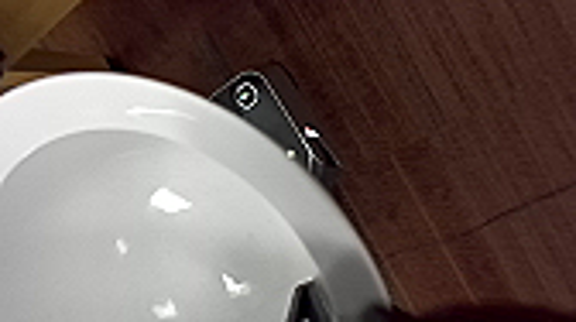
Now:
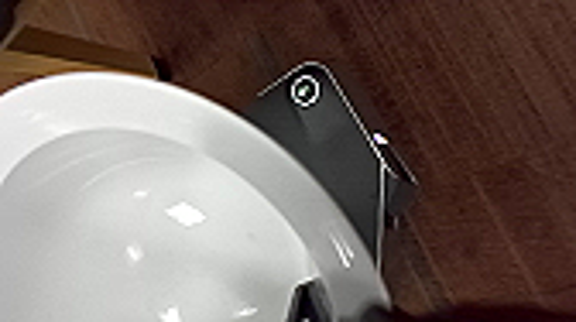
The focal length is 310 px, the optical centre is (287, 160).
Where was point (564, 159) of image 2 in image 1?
[455, 137]
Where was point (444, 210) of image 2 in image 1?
[370, 183]
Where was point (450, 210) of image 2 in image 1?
[376, 183]
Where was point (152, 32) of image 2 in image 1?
[102, 31]
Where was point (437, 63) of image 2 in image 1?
[359, 61]
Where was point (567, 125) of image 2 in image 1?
[457, 110]
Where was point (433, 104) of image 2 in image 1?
[358, 96]
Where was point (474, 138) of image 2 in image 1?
[391, 124]
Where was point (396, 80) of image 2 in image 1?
[327, 76]
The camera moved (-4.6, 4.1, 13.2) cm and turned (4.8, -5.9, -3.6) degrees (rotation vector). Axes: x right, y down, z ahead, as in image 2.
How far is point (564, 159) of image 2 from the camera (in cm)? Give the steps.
Match in image 1: (455, 137)
Lens distortion: small
Without the rotation = (455, 137) rotated by (-4.8, 5.9, 3.6) degrees = (499, 175)
Disparity in x = 499 - 564 = -65 px
Pixels from centre = 499 - 287 = 212 px
Depth = (focal length * move right - pixels from centre * move ahead) / disparity = (310 * (-4.6) - 212 * 13.2) / (-65) = (-1426 - 2798.4) / (-65) = -4224.4 / (-65) = 65.0 cm
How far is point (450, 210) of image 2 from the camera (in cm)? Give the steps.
Match in image 1: (376, 183)
Lens distortion: small
Without the rotation = (376, 183) rotated by (-4.8, 5.9, 3.6) degrees = (410, 218)
Disparity in x = 410 - 450 = -40 px
Pixels from centre = 410 - 287 = 123 px
Depth = (focal length * move right - pixels from centre * move ahead) / disparity = (310 * (-4.6) - 123 * 13.2) / (-40) = (-1426 - 1623.6) / (-40) = -3049.6 / (-40) = 76.2 cm
